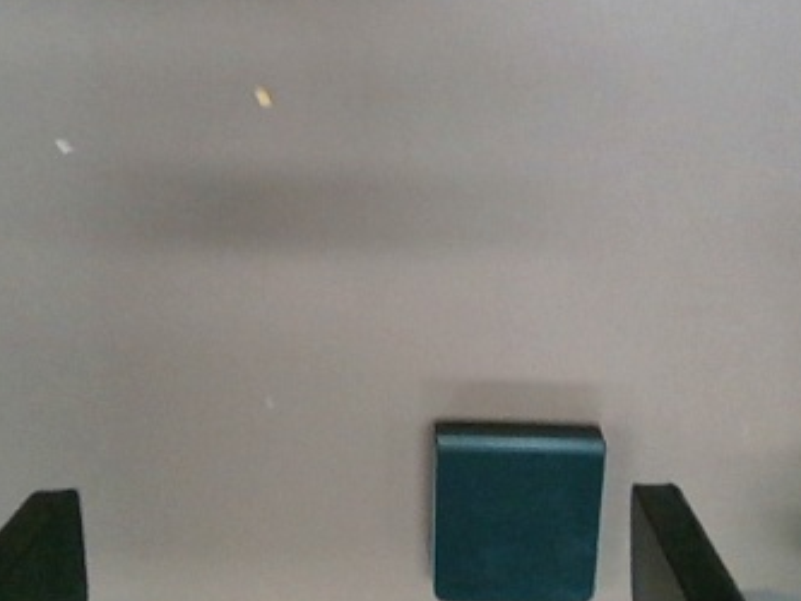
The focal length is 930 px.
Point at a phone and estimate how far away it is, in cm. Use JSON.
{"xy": [515, 508], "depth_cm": 39.5}
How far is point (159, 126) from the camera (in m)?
0.363
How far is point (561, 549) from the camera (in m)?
0.400
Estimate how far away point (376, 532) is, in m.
0.412
